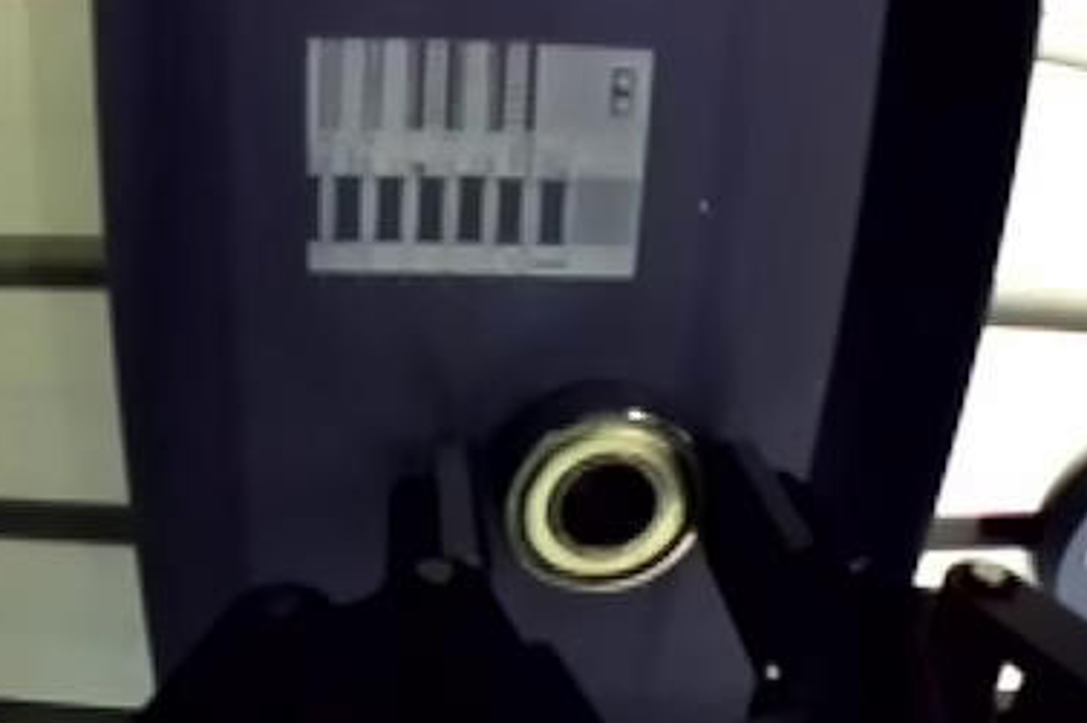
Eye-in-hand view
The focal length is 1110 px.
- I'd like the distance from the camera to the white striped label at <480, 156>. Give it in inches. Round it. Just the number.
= 6
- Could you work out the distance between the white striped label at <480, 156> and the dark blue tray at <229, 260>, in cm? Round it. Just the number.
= 4
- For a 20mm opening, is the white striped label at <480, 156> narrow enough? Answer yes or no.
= no
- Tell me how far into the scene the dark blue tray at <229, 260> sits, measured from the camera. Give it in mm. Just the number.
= 164
